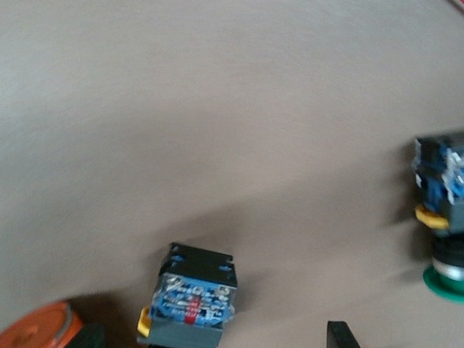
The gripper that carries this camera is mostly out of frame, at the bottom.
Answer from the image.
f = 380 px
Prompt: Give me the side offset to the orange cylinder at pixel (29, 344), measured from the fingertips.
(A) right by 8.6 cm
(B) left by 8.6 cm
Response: B

